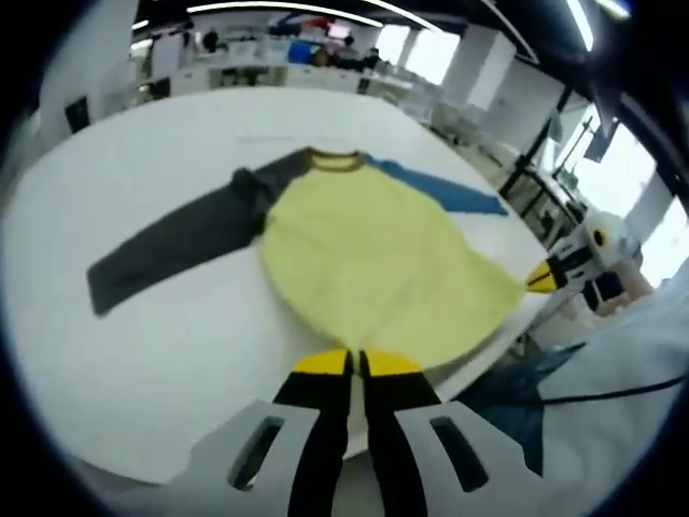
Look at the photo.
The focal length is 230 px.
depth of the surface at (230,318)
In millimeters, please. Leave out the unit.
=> 205
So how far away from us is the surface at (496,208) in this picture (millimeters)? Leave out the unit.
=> 548
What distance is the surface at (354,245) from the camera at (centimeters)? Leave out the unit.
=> 29.4
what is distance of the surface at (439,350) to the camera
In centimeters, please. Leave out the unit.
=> 21.1
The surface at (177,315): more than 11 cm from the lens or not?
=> Yes
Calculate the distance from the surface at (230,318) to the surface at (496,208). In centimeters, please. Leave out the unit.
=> 66.1
